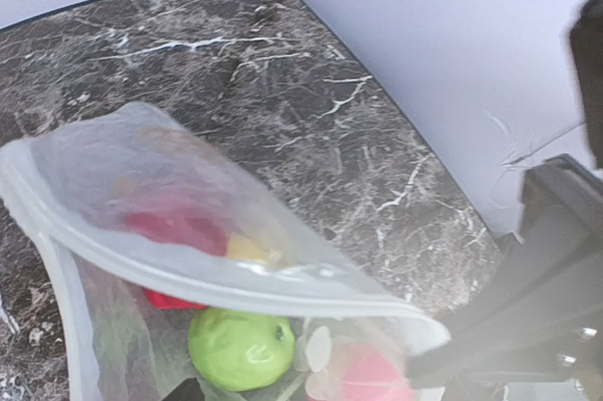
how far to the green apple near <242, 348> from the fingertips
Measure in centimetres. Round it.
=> 14
